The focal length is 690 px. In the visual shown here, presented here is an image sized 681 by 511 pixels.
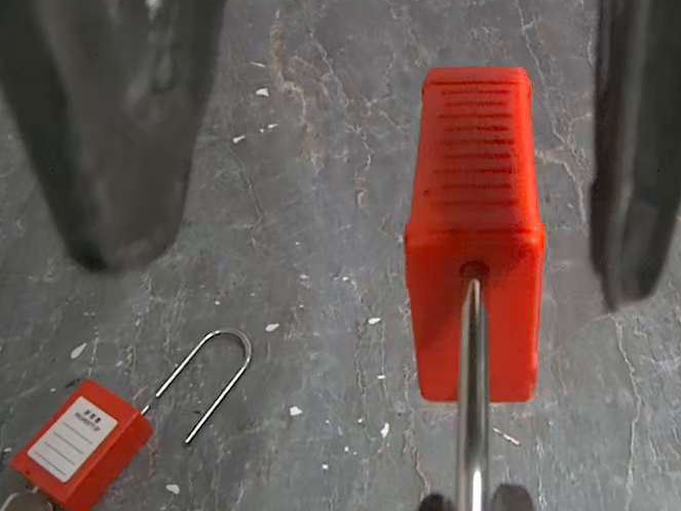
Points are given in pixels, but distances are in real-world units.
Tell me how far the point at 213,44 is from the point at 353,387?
293 millimetres

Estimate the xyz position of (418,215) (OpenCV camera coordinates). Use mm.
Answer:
(12, -6, 105)

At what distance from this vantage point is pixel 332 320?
0.399m

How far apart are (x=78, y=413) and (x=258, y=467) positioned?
8.9 cm

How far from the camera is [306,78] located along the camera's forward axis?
530 mm

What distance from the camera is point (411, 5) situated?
0.563 metres

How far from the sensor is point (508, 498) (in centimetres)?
9.3

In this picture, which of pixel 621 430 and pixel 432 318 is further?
pixel 621 430

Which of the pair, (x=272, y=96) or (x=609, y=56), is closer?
(x=609, y=56)

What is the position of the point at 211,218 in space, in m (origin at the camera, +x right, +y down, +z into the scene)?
(-0.077, -0.025, 0.463)

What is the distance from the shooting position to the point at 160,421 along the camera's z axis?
387 millimetres

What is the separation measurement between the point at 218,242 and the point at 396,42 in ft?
0.680

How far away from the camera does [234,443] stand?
370mm

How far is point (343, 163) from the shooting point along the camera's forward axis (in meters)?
0.469

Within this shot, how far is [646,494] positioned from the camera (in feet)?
1.011

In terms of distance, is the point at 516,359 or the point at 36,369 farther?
the point at 36,369
